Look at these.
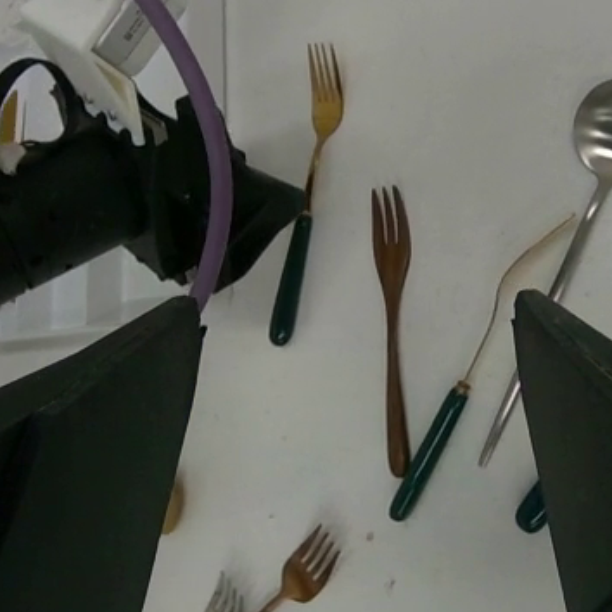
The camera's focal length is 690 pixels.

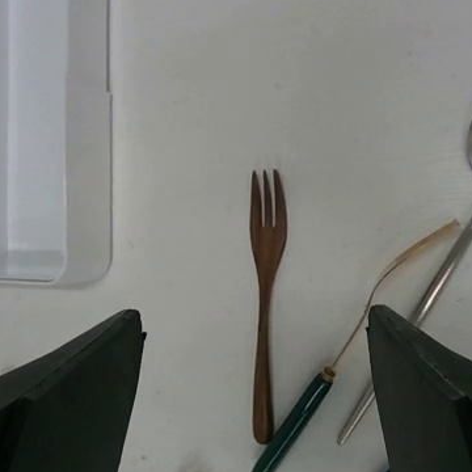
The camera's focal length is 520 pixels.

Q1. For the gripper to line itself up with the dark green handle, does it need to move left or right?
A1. right

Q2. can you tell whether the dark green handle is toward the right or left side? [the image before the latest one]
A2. right

